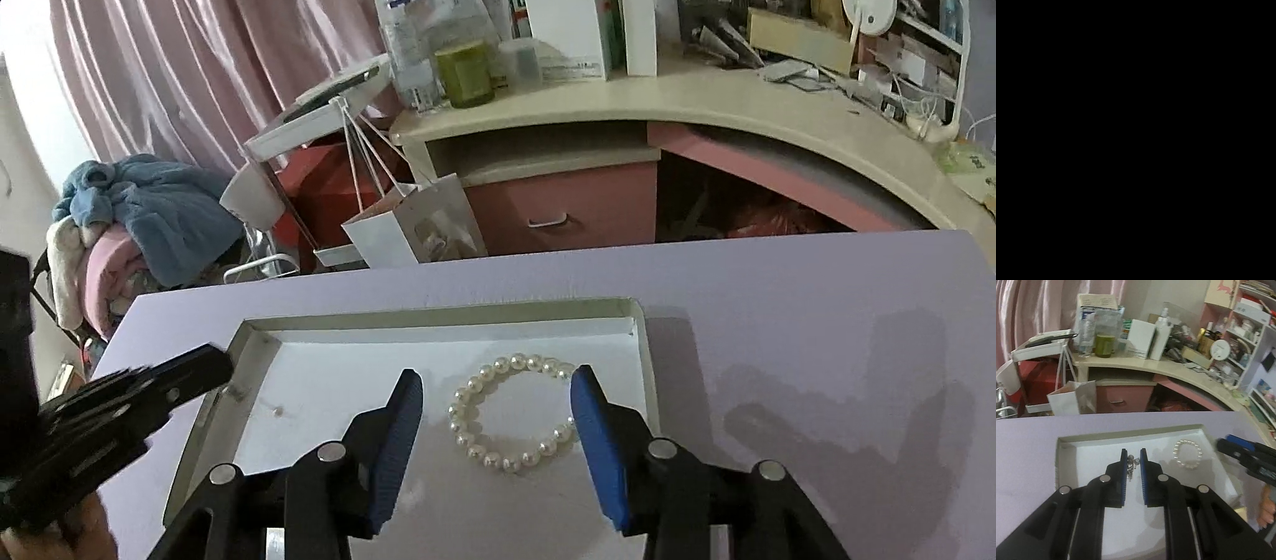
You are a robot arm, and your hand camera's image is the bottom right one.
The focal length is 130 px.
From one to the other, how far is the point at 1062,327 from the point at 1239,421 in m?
1.011

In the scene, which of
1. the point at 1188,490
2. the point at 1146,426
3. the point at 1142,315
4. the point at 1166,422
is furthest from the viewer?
the point at 1142,315

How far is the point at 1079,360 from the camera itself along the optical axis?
432 millimetres

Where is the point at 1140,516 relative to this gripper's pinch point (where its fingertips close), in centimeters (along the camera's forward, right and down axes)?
(1.5, 0.9, 9.7)

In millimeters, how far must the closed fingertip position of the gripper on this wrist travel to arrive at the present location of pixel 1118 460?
80

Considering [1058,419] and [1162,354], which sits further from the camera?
[1162,354]

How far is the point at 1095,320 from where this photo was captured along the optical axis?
0.381 m

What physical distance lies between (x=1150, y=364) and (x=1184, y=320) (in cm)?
60.0

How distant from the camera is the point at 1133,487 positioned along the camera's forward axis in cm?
17.5

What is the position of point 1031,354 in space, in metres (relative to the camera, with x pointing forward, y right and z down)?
(0.298, -0.350, -0.222)

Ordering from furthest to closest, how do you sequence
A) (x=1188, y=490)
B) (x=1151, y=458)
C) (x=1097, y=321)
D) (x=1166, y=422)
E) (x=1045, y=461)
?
(x=1097, y=321) → (x=1166, y=422) → (x=1151, y=458) → (x=1045, y=461) → (x=1188, y=490)

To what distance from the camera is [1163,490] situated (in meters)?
0.070

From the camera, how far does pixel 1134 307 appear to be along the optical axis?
24.81 inches

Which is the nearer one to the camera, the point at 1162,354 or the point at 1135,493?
the point at 1135,493

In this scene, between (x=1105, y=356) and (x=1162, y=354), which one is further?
(x=1162, y=354)

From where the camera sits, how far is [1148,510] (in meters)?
0.155

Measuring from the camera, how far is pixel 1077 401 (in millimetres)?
435

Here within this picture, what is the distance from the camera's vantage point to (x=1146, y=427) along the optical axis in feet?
0.880

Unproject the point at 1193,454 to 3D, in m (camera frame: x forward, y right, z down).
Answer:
(0.242, 0.115, 0.069)

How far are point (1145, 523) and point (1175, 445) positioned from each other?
15.3 centimetres

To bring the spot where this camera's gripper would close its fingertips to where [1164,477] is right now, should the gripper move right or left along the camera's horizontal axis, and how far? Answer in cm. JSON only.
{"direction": "right", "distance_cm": 2.0}

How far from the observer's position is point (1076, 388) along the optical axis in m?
0.439

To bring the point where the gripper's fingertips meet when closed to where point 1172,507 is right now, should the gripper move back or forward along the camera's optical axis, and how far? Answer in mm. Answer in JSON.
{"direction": "back", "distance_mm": 78}

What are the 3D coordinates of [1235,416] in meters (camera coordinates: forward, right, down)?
(0.427, 0.408, -0.013)

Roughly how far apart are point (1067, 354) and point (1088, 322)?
15.4cm

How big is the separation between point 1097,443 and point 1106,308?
0.603m

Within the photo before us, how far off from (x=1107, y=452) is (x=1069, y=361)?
360 mm
